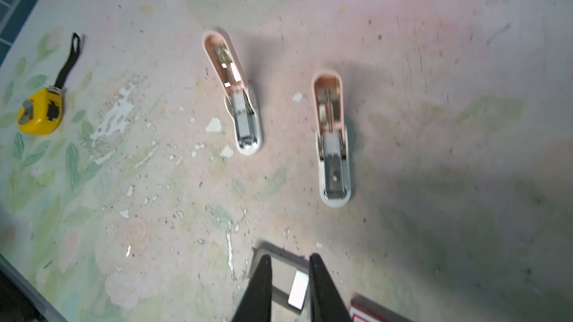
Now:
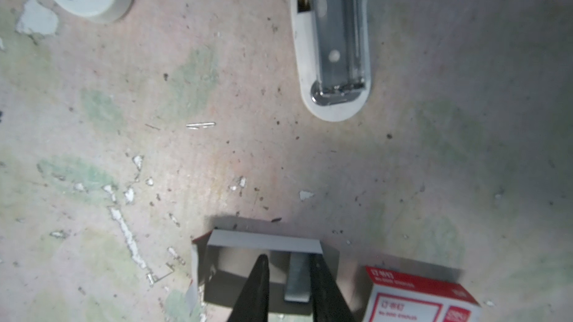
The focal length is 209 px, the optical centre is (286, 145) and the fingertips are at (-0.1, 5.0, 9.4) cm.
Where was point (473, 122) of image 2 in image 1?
[412, 221]
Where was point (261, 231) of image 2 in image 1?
[293, 261]
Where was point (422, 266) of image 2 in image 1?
[390, 312]
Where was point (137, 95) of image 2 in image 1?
[252, 183]
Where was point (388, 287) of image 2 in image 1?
[360, 312]
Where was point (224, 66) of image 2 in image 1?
[289, 177]
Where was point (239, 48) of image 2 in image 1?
[297, 170]
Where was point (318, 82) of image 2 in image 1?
[326, 188]
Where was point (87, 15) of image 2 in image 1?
[245, 153]
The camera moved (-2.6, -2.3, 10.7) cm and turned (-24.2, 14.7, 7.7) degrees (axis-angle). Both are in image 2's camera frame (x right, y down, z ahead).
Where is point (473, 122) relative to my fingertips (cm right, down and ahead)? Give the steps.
In image 1: (412, 221)
Lens distortion: small
Corrected for the turn = (412, 221) rotated by (24.2, -14.7, -7.7) degrees = (346, 115)
Disparity in x = 346 - 473 = -127 px
Pixels from centre = 346 - 286 = 60 px
Depth = (focal length · move right - pixels from centre · move ahead) / disparity = (209 · (-2.6) - 60 · 10.7) / (-127) = (-543.4 - 642) / (-127) = -1185.4 / (-127) = 9.3 cm
Right of the camera = (x - centre x) · depth / focal length = (473 - 286) · 9.3 / 209 = 8.3 cm
Down from the camera = (y - centre y) · depth / focal length = (122 - 145) · 9.3 / 209 = -1.0 cm
From the fingertips = (right, down, depth) - fingertips = (8.3, -1.0, 9.3) - (-0.1, 5.0, 9.4) = (8.4, -6.0, -0.1) cm
Would the fingertips close on that exact spot? no
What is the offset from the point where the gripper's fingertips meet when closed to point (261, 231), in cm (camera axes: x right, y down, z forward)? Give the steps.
In image 1: (293, 261)
Lens distortion: small, but non-square pixels can throw off triangulation
Depth by eye ≈ 10.0 cm
Right of the camera ≈ -1.2 cm
Down from the camera ≈ 3.8 cm
From the fingertips = (right, down, depth) - fingertips = (-1.2, 3.8, 10.0) - (-0.1, 5.0, 9.4) = (-1.1, -1.2, 0.6) cm
Would the fingertips close on that exact spot? maybe
